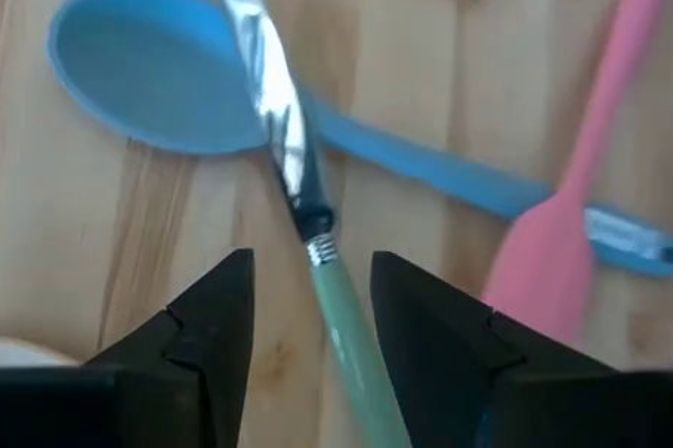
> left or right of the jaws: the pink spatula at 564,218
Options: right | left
right
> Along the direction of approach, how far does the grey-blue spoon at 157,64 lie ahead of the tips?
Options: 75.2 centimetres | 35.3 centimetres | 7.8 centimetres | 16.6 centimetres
7.8 centimetres
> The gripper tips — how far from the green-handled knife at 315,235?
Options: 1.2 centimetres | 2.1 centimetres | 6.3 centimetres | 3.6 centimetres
6.3 centimetres
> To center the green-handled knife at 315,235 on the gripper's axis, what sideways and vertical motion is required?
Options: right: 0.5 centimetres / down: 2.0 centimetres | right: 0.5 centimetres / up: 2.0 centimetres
right: 0.5 centimetres / down: 2.0 centimetres
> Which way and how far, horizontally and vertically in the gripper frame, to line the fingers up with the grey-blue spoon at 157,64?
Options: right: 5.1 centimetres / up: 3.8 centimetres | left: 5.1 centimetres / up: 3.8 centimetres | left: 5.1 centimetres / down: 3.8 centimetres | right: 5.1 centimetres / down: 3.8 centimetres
left: 5.1 centimetres / up: 3.8 centimetres
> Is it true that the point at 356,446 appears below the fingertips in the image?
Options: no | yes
yes
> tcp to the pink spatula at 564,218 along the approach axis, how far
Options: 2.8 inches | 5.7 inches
2.8 inches
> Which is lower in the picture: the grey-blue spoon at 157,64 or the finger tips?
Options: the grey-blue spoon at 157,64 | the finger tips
the finger tips
